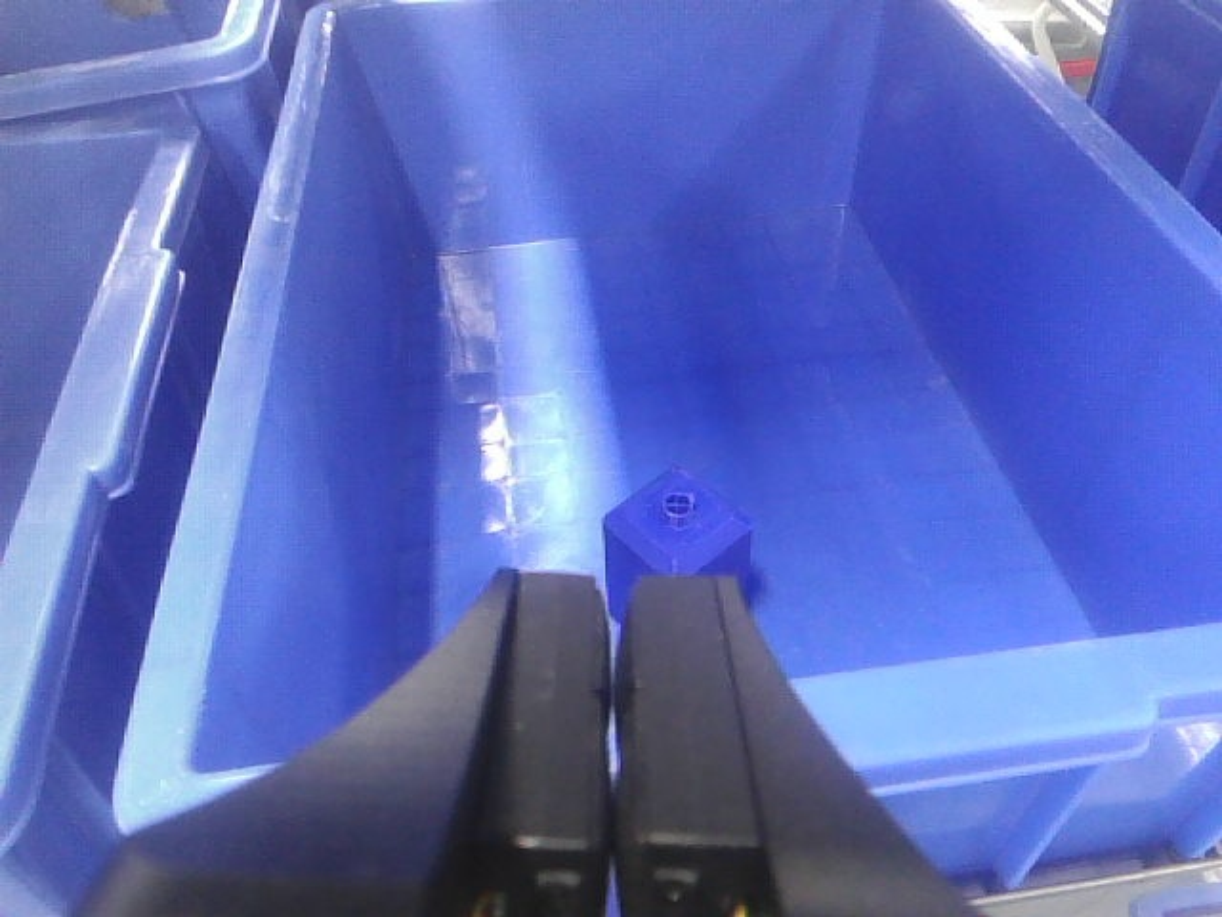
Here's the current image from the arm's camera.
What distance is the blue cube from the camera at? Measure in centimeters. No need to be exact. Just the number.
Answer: 38
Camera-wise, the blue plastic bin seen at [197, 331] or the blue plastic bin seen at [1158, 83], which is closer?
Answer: blue plastic bin seen at [197, 331]
